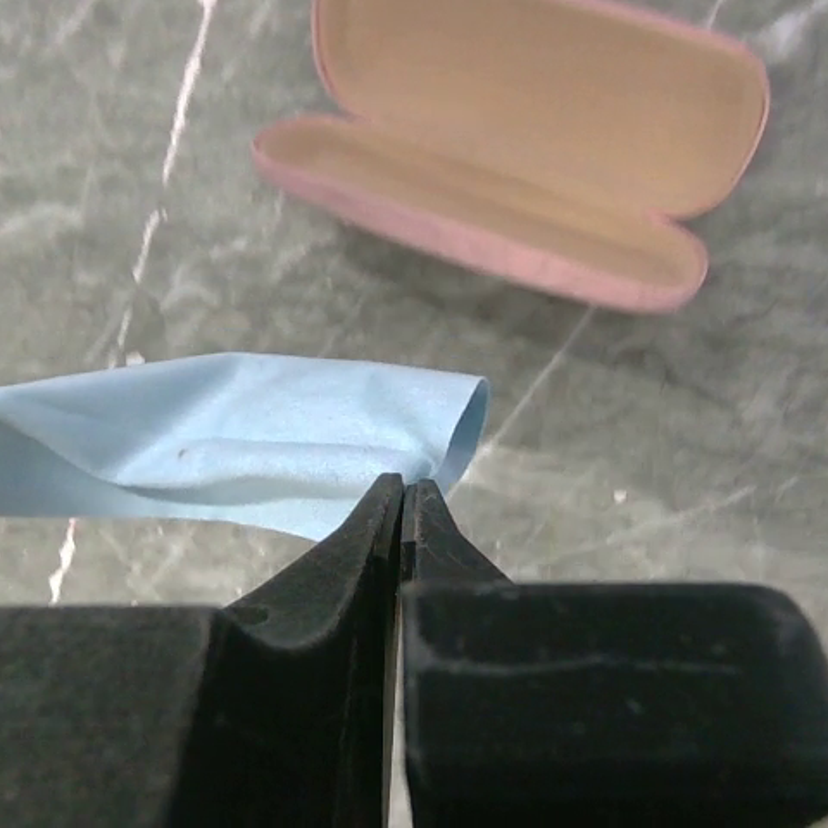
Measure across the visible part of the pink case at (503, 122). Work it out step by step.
Actual size ≈ 15.8 cm
Endpoints: (318, 62), (727, 194)
Size in pixels = √((727 − 318)² + (194 − 62)²) = 430 px
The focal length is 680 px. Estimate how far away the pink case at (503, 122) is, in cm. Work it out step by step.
Depth = focal length × actual size ÷ size in pixels = 680 × 15.8 ÷ 430 = 25.0 cm
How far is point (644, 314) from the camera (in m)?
0.250
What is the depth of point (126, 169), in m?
0.289
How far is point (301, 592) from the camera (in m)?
0.085
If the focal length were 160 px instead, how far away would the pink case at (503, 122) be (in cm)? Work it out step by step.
Depth = focal length × actual size ÷ size in pixels = 160 × 15.8 ÷ 430 = 5.9 cm
